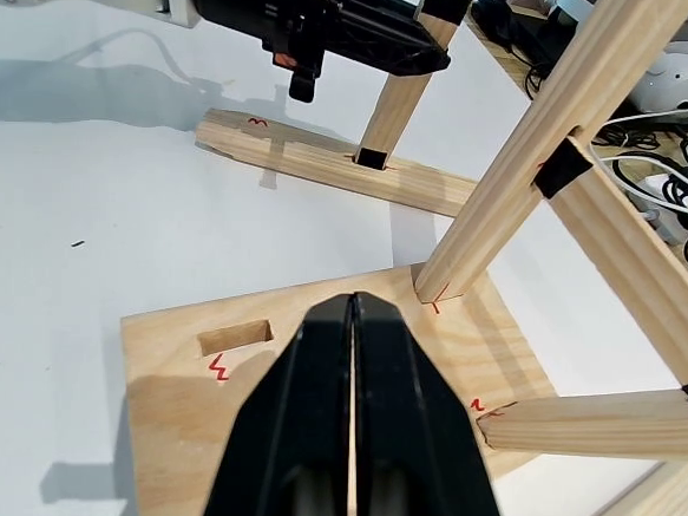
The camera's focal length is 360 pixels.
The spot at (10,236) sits 20.1 cm from the camera.
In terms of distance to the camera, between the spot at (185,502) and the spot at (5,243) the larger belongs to the spot at (5,243).
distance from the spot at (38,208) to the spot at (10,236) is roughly 2.3 cm
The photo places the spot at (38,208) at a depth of 21.5 cm.
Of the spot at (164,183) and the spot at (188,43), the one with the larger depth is the spot at (188,43).
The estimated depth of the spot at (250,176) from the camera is 27.6 cm.
